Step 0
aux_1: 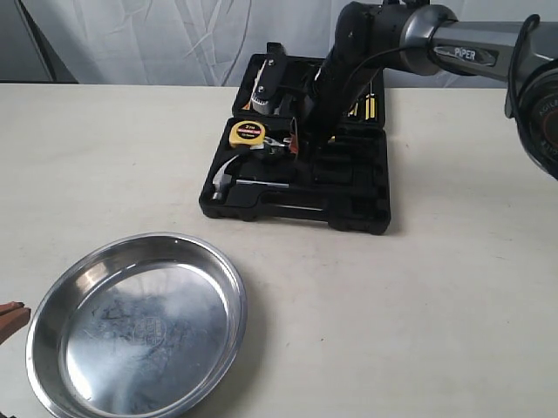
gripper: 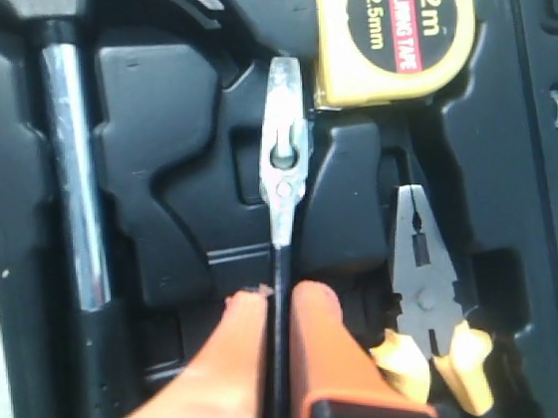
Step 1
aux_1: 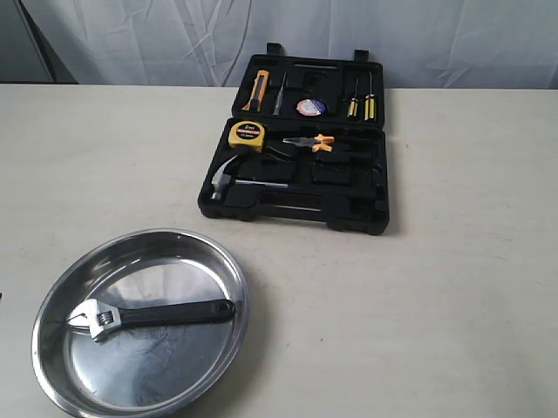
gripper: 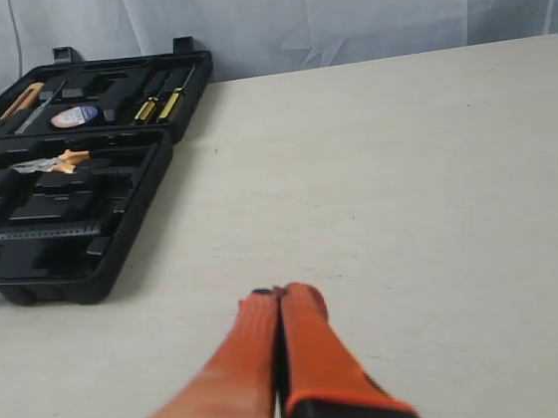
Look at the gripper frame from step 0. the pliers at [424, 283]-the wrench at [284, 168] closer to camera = wrench
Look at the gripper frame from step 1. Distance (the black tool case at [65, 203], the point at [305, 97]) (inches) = 11.6
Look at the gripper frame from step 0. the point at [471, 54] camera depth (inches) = 6.7
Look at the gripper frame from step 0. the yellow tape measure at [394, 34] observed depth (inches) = 6.3
